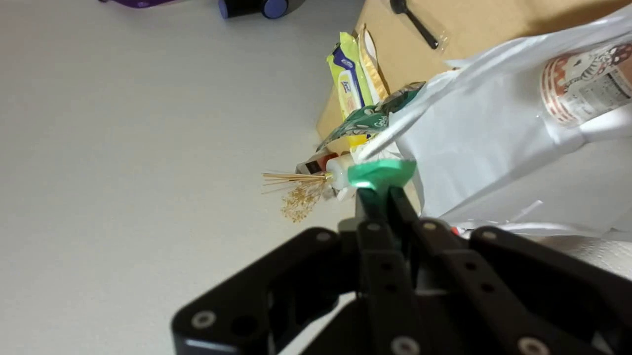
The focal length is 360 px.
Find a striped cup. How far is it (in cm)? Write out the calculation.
Position in the image: (587, 84)
Opposite edges: (582, 53), (597, 115)
Span in pixels = √((597 - 582)² + (115 - 53)²) = 64 px
True span ≈ 6.2 cm
Depth = focal length · true span / span in pixels = 360 · 6.2 / 64 = 34.9 cm
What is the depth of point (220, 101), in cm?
105.9
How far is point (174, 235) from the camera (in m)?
0.855
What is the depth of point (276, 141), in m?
1.056
